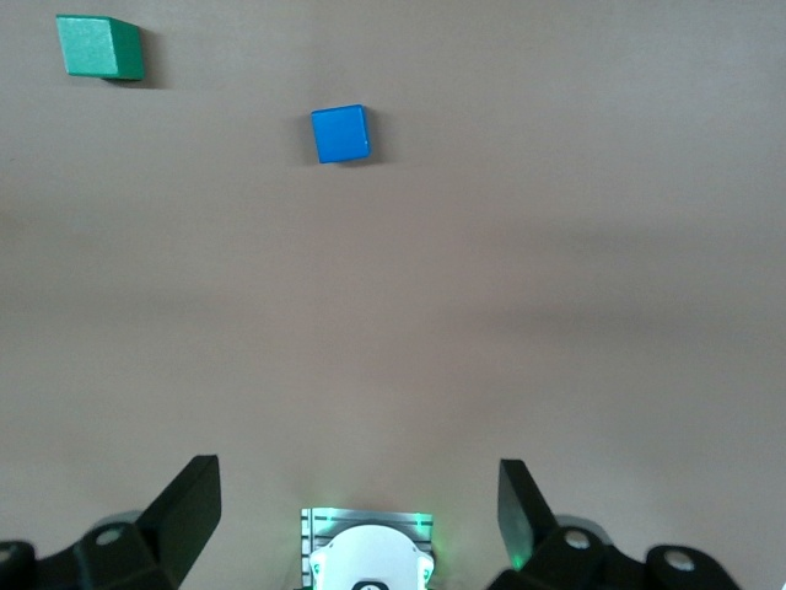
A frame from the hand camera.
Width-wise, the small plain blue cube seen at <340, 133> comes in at 5 cm.
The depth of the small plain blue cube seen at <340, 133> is 46 cm.
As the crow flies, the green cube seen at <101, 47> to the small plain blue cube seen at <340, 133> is 23 cm.
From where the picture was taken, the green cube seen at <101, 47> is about 43 cm away.
